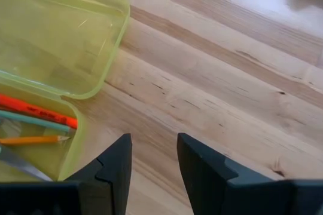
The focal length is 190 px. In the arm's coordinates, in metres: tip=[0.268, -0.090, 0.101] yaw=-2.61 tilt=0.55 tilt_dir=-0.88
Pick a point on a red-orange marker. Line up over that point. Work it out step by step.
Red-orange marker: pixel (24, 110)
Spot straight below the gripper: (158, 141)
Gap right in the picture ≈ -0.158 m
Gap up in the picture ≈ 0.037 m
Picture right, in the arm's axes = (cos(yaw), sin(yaw)) = (cos(-2.61), sin(-2.61)) = (-0.862, -0.507)
Picture up, in the arm's axes = (-sin(yaw), cos(yaw)) = (0.507, -0.862)
Move = gap right × picture right + gap up × picture up = -0.158 × (-0.862, -0.507) + 0.037 × (0.507, -0.862) = (0.155, 0.048) m
New position = tip + move = (0.268, -0.090) + (0.155, 0.048) = (0.423, -0.042) m
Distance to move = √(0.155² + 0.048²) = 0.162 m
Lined up already (within 0.02 m)? 0.162 ≥ 0.02, so no
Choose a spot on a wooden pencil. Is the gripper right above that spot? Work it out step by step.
Wooden pencil: pixel (30, 141)
Spot straight below the gripper: (158, 141)
Gap right in the picture ≈ -0.148 m
Gap up in the picture ≈ 0.000 m
Picture right, in the arm's axes = (cos(yaw), sin(yaw)) = (cos(-2.61), sin(-2.61)) = (-0.862, -0.507)
Picture up, in the arm's axes = (-sin(yaw), cos(yaw)) = (0.507, -0.862)
Move = gap right × picture right + gap up × picture up = -0.148 × (-0.862, -0.507) + 0.000 × (0.507, -0.862) = (0.128, 0.075) m
New position = tip + move = (0.268, -0.090) + (0.128, 0.075) = (0.396, -0.015) m
Distance to move = √(0.128² + 0.075²) = 0.148 m
Lined up (within 0.02 m)? 0.148 ≥ 0.02, so no
